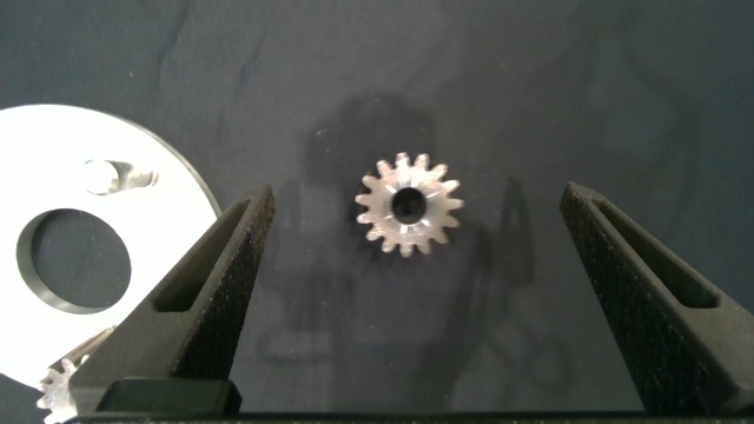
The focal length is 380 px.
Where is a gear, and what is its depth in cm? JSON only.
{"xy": [417, 210], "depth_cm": 16.7}
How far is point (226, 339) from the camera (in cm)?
8.8
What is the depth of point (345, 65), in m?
0.17
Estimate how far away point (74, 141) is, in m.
0.16
